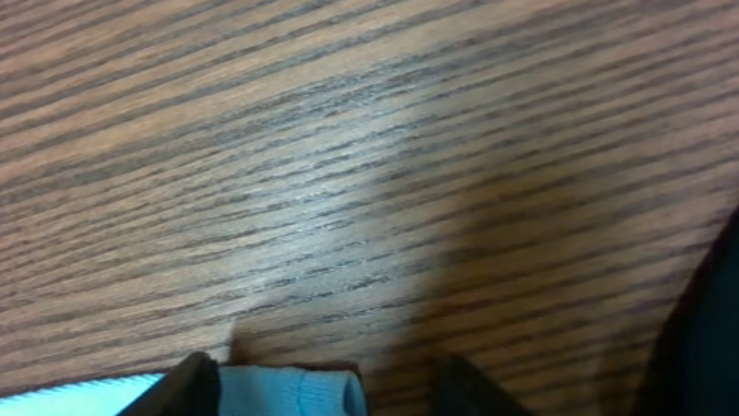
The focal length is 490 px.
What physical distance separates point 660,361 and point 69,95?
137 millimetres

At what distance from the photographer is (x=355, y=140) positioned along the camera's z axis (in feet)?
0.34

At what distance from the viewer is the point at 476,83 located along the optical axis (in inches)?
3.95

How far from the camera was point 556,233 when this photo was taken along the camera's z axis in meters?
0.10

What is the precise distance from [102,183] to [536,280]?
0.10 meters

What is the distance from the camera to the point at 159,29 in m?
0.11

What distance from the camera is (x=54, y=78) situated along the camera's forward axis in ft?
0.36

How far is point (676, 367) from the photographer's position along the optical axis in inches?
3.71

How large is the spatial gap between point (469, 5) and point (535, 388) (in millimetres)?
78

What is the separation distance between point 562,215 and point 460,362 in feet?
0.12

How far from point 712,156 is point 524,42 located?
0.04m

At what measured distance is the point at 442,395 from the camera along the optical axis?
0.298 ft

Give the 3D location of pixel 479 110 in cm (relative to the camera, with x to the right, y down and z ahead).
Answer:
(2.2, -2.0, 10.0)

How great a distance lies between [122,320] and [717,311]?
119 mm

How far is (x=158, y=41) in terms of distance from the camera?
10.6 cm

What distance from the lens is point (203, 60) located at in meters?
0.10

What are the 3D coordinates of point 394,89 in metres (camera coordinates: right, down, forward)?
(0.005, -0.025, 0.102)

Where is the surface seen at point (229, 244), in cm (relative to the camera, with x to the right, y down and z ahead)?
(-3.1, 0.8, 10.5)
